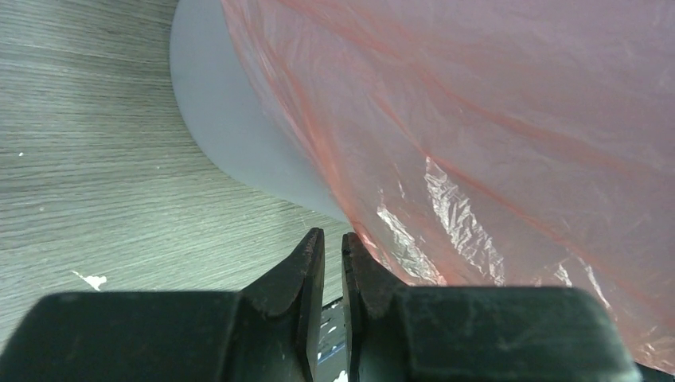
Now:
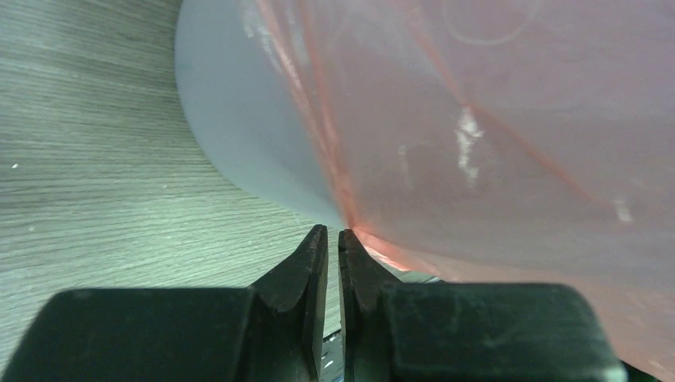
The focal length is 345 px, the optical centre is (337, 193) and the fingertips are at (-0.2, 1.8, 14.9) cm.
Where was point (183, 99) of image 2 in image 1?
[173, 88]
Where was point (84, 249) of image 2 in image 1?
[90, 226]
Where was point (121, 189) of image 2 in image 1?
[118, 171]
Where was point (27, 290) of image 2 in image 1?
[43, 263]
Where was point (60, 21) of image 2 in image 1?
[46, 21]
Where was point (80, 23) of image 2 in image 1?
[65, 21]
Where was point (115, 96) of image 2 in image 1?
[103, 87]
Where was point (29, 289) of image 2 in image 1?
[45, 261]
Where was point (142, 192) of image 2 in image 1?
[138, 174]
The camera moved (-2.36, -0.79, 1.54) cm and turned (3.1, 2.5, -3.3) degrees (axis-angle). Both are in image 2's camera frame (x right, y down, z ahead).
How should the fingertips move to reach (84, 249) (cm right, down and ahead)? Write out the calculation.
Same point in image 1: (90, 226)
Lens distortion: small
Without the rotation = (90, 226) rotated by (-3.1, -2.5, 3.3) degrees = (63, 231)
Shift in x = 63 − 84 = -21 px
Pixels from centre = 63 − 337 = -274 px
Depth = (focal length × move right − pixels from centre × move ahead) ÷ shift = (345 × (-2.36) − (-274) × 1.54) ÷ (-21) = (-814.2 − (-421.96)) ÷ (-21) = -392.24 ÷ (-21) = 18.7 cm
Right of the camera ≈ -13.9 cm
Down from the camera ≈ 3.1 cm
Offset = (right, down, depth) − fingertips = (-13.9, 3.1, 18.7) − (-0.2, 1.8, 14.9) = (-13.7, 1.3, 3.8) cm
Between the fingers? no
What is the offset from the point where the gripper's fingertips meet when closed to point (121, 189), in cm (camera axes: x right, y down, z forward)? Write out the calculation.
Same point in image 1: (118, 171)
Lens distortion: small
Without the rotation = (118, 171) rotated by (-3.1, -2.5, 3.3) degrees = (98, 176)
Shift in x = 98 − 121 = -23 px
Pixels from centre = 98 − 337 = -239 px
Depth = (focal length × move right − pixels from centre × move ahead) ÷ shift = (345 × (-2.36) − (-239) × 1.54) ÷ (-23) = (-814.2 − (-368.06)) ÷ (-23) = -446.14 ÷ (-23) = 19.4 cm
Right of the camera ≈ -12.3 cm
Down from the camera ≈ -0.2 cm
Offset = (right, down, depth) − fingertips = (-12.3, -0.2, 19.4) − (-0.2, 1.8, 14.9) = (-12.1, -2.0, 4.5) cm
Between the fingers? no
